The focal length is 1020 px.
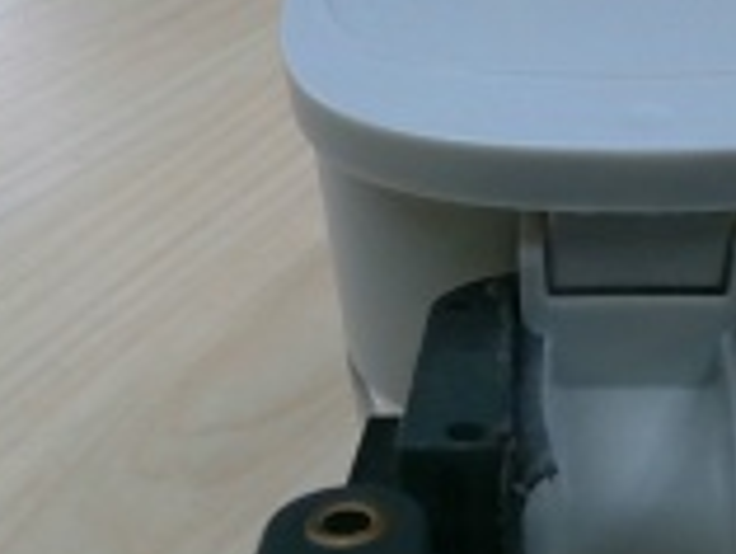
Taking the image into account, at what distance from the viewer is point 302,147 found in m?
0.316

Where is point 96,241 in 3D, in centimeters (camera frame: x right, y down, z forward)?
(-7.0, -0.9, 28.6)

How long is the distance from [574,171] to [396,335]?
1.40 inches

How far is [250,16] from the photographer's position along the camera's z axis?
0.398m

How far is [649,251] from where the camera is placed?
87 millimetres

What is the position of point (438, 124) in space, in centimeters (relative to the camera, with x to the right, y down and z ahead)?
(0.6, -1.2, 8.1)

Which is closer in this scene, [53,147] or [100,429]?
[100,429]

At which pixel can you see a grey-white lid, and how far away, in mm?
[635, 30], 88 mm

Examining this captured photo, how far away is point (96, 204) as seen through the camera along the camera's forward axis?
0.301m

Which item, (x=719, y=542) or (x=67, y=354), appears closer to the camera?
(x=719, y=542)

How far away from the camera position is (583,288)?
8.9 centimetres

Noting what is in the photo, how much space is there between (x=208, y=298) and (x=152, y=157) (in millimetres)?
74

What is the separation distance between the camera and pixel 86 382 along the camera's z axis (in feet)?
0.794

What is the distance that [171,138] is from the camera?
0.327 m

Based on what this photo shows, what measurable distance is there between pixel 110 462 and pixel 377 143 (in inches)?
6.13

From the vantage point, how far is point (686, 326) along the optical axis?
3.46 inches

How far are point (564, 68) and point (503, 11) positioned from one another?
1.1 centimetres

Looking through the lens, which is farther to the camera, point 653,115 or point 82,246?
point 82,246
